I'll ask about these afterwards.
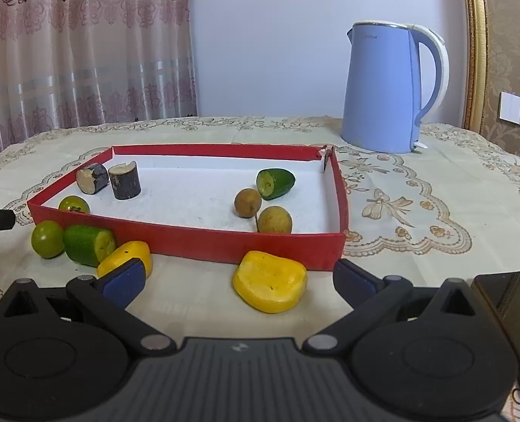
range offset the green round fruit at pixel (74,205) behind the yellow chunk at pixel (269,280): 5.7 cm
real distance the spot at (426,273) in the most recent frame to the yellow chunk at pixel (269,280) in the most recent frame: 13.0 cm
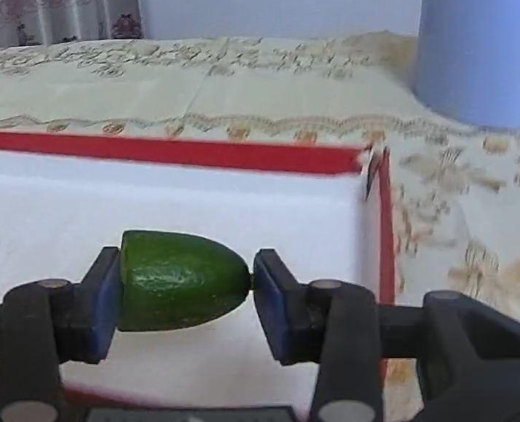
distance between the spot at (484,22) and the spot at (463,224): 18.3 cm
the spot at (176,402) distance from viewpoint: 21.2 cm
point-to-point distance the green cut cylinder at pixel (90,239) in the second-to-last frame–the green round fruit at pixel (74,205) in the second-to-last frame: 6.7 cm
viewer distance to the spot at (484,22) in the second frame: 38.7 cm
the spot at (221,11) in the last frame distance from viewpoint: 123.1 cm
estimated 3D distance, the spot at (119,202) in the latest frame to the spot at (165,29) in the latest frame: 111.1 cm
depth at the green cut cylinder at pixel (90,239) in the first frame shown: 19.2 cm
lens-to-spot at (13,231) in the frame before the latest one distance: 23.4 cm
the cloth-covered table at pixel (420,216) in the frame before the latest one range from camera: 26.9 cm
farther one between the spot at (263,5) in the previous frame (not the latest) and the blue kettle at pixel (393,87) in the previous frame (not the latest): the spot at (263,5) in the previous frame (not the latest)
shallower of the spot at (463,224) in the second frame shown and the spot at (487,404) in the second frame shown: the spot at (487,404) in the second frame shown
